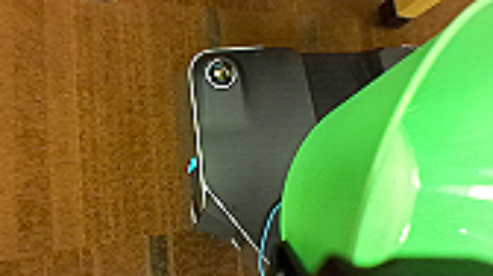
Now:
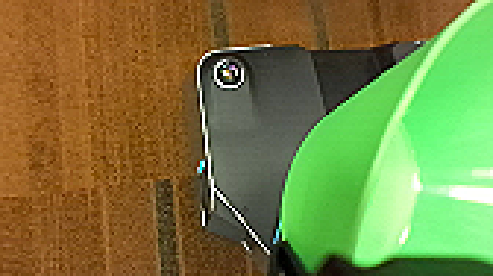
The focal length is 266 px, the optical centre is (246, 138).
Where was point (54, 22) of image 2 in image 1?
[44, 73]
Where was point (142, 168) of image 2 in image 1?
[136, 224]
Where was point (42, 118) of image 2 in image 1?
[31, 176]
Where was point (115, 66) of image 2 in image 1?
[109, 118]
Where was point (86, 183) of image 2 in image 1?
[78, 242]
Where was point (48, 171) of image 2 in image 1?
[37, 233]
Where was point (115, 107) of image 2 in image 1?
[109, 161]
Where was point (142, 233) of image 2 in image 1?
out of view
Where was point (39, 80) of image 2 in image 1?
[28, 136]
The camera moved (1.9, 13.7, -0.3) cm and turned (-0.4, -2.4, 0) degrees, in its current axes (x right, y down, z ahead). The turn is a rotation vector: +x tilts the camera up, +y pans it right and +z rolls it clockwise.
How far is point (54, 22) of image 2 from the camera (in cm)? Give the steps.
Match in image 1: (44, 73)
Lens distortion: small
Without the rotation = (44, 73) rotated by (0.4, 2.4, 0) degrees = (61, 73)
Parallax in y = 73 − 22 = 51 px
Pixels from centre = 73 − 138 = -65 px
Depth = (focal length × move down − pixels from centre × move ahead) / parallax = (266 × 13.7 − (-65) × (-0.3)) / 51 = (3644.2 − 19.5) / 51 = 3624.7 / 51 = 71.1 cm
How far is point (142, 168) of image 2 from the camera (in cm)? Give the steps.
Match in image 1: (136, 224)
Lens distortion: small
Without the rotation = (136, 224) rotated by (0.4, 2.4, 0) degrees = (149, 221)
Parallax in y = 221 − 168 = 53 px
Pixels from centre = 221 − 138 = 83 px
Depth = (focal length × move down − pixels from centre × move ahead) / parallax = (266 × 13.7 − 83 × (-0.3)) / 53 = (3644.2 − (-24.9)) / 53 = 3669.1 / 53 = 69.2 cm
